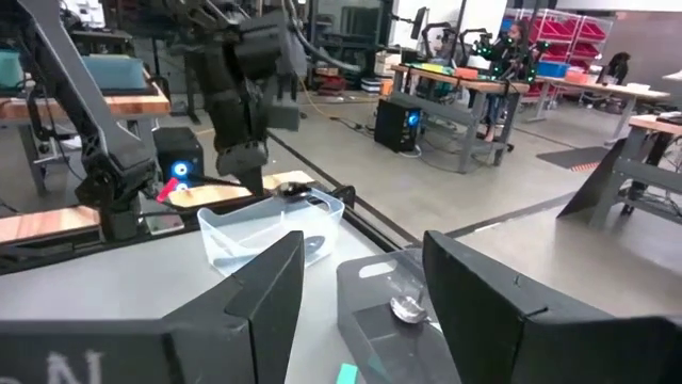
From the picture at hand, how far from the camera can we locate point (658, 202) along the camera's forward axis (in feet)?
8.15

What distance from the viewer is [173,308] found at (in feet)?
1.42

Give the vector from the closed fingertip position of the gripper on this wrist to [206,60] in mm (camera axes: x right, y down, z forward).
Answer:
(-158, -162, 275)

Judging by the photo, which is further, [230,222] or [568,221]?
[568,221]

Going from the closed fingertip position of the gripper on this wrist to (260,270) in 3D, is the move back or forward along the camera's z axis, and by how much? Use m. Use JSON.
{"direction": "back", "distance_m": 0.032}

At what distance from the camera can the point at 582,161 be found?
3.91 metres

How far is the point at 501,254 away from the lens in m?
2.17

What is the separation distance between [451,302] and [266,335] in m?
0.05

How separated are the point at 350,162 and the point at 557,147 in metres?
2.87

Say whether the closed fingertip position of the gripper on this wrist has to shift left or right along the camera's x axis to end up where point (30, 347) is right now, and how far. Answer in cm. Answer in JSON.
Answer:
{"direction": "left", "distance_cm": 4.2}

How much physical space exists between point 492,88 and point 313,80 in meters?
3.01

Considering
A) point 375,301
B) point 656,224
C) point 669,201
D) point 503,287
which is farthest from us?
point 656,224

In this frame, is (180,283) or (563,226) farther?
(563,226)

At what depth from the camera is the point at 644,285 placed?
201.4 cm

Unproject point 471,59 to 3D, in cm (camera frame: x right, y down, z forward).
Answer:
(135.1, -132.3, 351.5)

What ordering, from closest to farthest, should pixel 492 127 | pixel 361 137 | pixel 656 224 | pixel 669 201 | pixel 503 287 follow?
1. pixel 503 287
2. pixel 669 201
3. pixel 656 224
4. pixel 492 127
5. pixel 361 137

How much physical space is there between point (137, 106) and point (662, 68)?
610.5cm

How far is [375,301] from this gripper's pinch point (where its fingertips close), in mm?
377

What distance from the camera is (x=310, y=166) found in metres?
3.18

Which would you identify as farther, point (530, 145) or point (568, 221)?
point (530, 145)

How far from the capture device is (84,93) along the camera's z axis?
0.45 meters

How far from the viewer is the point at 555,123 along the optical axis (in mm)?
5376

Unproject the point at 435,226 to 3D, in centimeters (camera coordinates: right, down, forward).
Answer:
(66.9, 26.0, 240.8)

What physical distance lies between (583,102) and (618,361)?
25.308 feet

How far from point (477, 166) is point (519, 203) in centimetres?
77.2

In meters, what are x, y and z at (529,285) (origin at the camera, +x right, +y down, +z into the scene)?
(0.040, 0.020, 0.073)

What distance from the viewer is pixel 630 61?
481.9 cm
